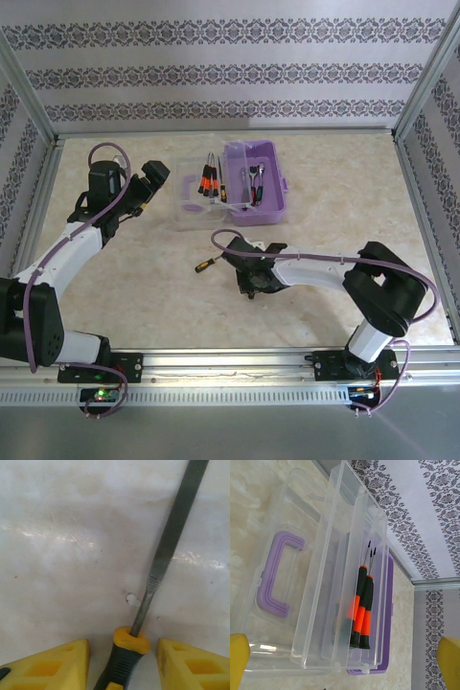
**How much reach is still needed along the approach axis to get level with the flat file at (173, 527) (metres)?**
around 0.014 m

**Does reaching the flat file at (173, 527) mean moving the hand left or right?**
right

**up or down, end-effector frame, gripper line to the flat file at (173, 527), how far
[metres]**
0.056 m up

